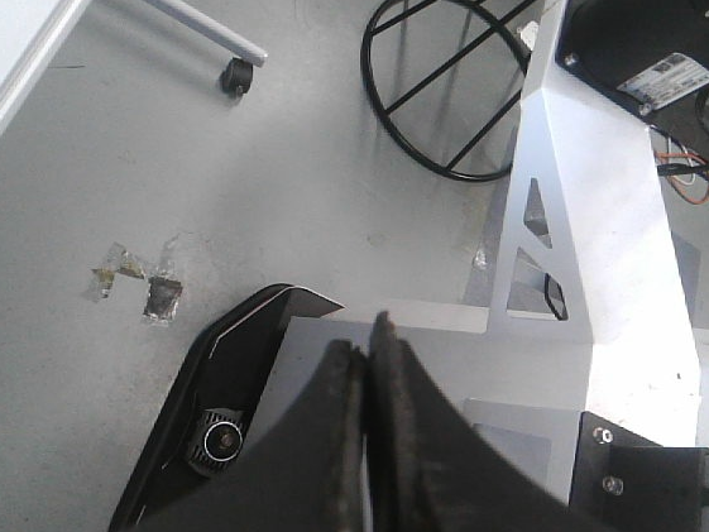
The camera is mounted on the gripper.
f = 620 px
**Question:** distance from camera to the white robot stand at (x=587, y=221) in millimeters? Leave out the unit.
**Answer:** 437

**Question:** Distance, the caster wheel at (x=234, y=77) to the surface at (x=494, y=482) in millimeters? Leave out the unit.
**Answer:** 1028

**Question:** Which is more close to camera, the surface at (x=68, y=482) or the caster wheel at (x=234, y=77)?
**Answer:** surface at (x=68, y=482)

